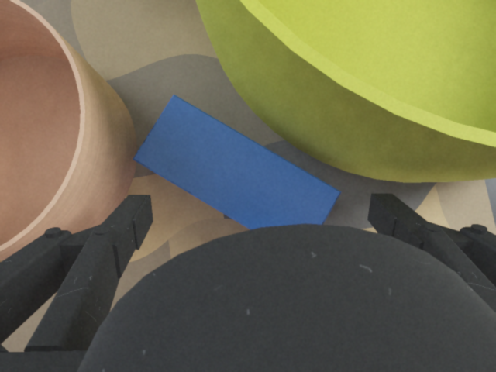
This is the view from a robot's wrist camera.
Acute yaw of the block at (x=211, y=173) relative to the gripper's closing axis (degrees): 31
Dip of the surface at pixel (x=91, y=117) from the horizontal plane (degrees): 90
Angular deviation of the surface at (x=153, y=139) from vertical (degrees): 90
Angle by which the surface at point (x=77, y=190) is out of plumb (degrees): 0
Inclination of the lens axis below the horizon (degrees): 84
